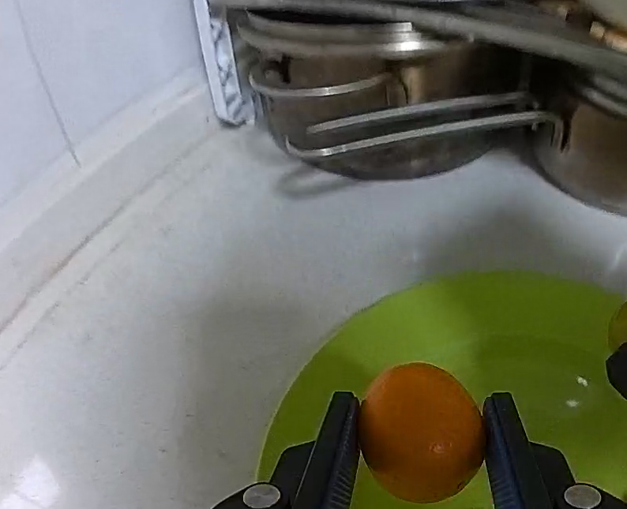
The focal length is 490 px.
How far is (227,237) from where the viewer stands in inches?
12.32

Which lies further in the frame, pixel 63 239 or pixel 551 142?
pixel 63 239

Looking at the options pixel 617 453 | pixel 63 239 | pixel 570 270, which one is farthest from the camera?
pixel 63 239

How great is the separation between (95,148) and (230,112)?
0.116 metres

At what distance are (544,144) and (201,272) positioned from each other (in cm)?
23.7

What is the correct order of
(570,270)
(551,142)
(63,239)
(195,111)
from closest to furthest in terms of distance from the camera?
1. (570,270)
2. (551,142)
3. (63,239)
4. (195,111)

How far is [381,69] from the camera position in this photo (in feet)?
0.847

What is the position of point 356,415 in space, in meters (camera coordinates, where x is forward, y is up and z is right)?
(0.110, -0.038, 0.009)

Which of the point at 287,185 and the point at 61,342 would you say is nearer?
the point at 61,342

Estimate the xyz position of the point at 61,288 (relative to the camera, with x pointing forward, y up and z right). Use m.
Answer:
(0.306, -0.020, -0.177)

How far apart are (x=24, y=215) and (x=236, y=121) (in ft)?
0.611

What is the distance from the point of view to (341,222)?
308mm

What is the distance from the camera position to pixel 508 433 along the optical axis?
0.300ft

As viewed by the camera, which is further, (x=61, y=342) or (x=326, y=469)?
(x=61, y=342)

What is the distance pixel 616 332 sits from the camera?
0.415 ft

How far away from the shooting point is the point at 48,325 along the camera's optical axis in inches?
11.24

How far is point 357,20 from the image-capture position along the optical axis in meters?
0.253

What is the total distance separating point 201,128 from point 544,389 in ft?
1.064

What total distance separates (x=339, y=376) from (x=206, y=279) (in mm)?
117

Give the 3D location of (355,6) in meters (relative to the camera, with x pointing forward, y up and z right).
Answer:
(0.245, 0.137, 0.017)

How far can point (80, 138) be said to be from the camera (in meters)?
0.318

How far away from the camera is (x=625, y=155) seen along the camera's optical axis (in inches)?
9.66

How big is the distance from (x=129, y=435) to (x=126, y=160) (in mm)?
202
